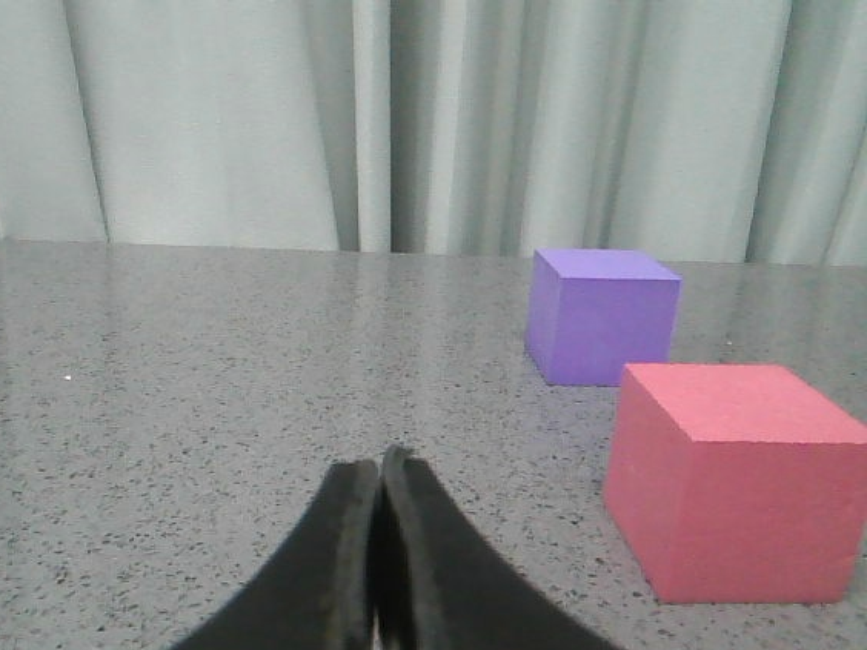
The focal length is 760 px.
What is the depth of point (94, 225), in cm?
64.5
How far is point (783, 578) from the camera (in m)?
0.243
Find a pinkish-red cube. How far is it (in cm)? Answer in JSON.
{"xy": [735, 487], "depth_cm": 23.0}
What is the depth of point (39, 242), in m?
0.644
